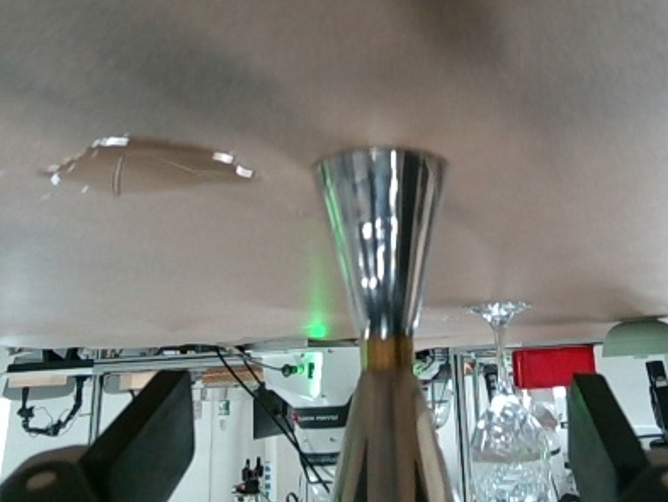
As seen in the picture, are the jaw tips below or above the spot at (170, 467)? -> above
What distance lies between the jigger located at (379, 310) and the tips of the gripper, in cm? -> about 3 centimetres
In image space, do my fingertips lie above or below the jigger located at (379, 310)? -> below
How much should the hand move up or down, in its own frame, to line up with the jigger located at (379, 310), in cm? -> 2 centimetres up
